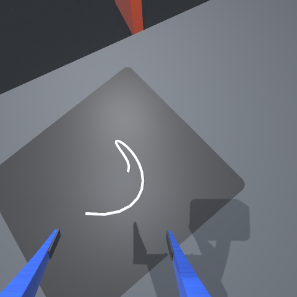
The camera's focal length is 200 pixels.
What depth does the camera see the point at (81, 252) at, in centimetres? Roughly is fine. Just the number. 37
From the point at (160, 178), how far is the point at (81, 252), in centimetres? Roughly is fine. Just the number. 21
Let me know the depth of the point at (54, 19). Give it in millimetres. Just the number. 1705
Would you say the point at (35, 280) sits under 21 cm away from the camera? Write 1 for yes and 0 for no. 1
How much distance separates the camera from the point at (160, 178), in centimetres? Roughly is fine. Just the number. 40
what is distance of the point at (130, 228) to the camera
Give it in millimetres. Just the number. 376
